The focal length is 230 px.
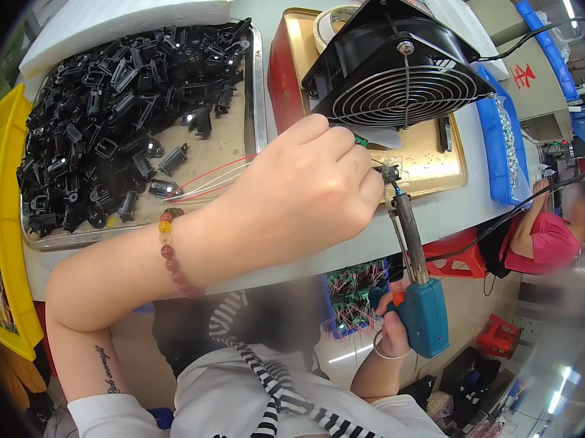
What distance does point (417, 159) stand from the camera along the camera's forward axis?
0.216 meters

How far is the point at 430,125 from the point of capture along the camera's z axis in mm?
227

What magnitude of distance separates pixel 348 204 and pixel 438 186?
19.2 cm

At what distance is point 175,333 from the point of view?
1.123 feet

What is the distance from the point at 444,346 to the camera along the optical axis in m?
0.155

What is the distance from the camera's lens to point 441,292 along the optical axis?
0.515 ft

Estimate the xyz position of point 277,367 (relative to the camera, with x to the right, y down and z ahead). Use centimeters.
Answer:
(-2.5, 21.5, 27.3)

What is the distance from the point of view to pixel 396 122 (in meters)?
0.178

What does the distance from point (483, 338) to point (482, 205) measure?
2654 mm

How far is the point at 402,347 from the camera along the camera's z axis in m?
0.192

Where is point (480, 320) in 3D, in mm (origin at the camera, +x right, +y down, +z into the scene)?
(2076, 1159, 1662)

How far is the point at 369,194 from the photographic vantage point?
0.395 feet

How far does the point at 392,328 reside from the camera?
0.199 meters

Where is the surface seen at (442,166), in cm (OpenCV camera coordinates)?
(18.6, -6.6, 22.9)

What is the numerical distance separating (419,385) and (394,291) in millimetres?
2075
